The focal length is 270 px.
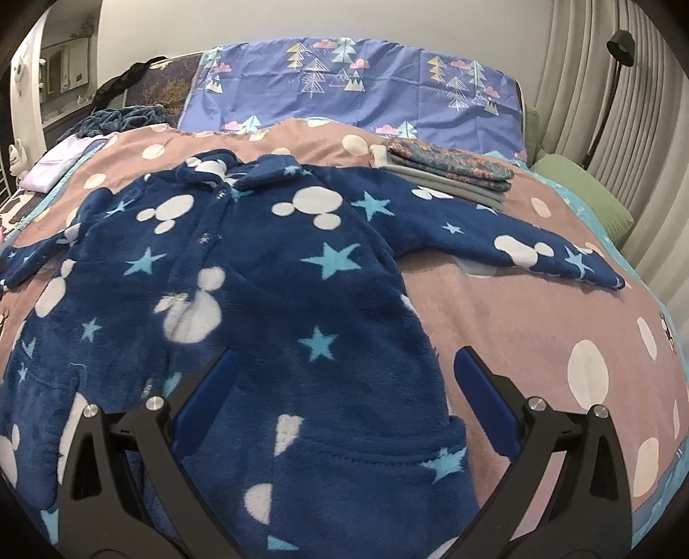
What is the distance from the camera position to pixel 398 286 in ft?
0.717

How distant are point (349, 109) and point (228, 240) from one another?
2.919ft

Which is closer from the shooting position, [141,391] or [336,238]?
[141,391]

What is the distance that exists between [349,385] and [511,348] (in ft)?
0.473

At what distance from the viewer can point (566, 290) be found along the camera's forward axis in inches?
9.11

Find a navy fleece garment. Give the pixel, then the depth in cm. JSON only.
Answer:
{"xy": [267, 267], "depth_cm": 23.4}

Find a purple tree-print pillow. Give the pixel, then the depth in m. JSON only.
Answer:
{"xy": [366, 86], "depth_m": 0.865}

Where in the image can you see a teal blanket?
[125, 115]

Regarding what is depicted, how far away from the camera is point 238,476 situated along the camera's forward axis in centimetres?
10.6

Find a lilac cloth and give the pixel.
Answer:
(64, 158)

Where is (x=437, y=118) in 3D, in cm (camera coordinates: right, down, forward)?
(37.7, -62.8, 89.5)

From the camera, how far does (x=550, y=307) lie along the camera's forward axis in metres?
0.216

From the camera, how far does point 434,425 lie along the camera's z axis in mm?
134

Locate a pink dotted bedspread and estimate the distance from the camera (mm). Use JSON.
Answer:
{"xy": [516, 310], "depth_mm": 217}

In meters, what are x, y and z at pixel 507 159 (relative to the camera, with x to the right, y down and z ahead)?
(0.617, -0.429, 0.796)

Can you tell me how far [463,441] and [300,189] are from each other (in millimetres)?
326

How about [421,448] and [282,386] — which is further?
[282,386]

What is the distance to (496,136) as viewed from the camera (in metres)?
0.880

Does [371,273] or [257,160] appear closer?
[371,273]

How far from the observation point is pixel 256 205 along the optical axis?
1.016ft

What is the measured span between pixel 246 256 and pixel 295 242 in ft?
0.169

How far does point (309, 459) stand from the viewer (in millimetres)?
119
